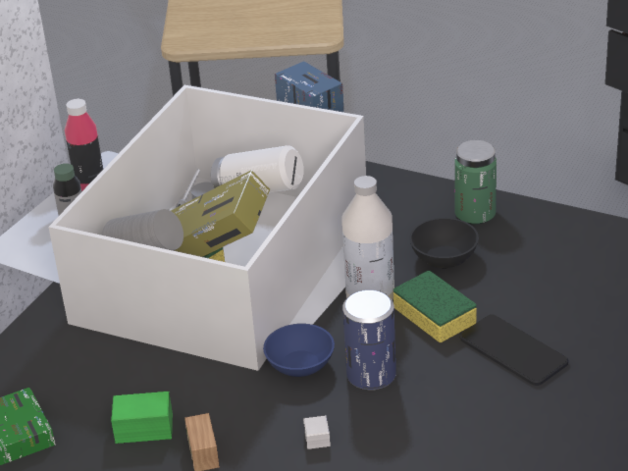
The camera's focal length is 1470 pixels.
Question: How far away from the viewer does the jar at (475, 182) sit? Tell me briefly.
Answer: In camera coordinates, the jar at (475, 182) has a depth of 2.18 m.

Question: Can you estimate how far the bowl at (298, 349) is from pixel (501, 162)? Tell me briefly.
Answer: The Euclidean distance from pixel (501, 162) to the bowl at (298, 349) measures 1.95 m.

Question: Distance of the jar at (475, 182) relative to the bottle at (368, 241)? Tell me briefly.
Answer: The jar at (475, 182) lies at a distance from the bottle at (368, 241) of about 0.25 m.

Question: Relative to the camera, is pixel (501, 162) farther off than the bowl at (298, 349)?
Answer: Yes.

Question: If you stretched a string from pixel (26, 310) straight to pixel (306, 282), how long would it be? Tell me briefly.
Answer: Straight-line distance, pixel (26, 310) to pixel (306, 282): 0.41 m.

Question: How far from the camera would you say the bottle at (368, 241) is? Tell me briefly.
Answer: The bottle at (368, 241) is at a depth of 2.01 m.

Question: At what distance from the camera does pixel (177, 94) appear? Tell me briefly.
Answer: Relative to the camera, pixel (177, 94) sits at a depth of 2.26 m.

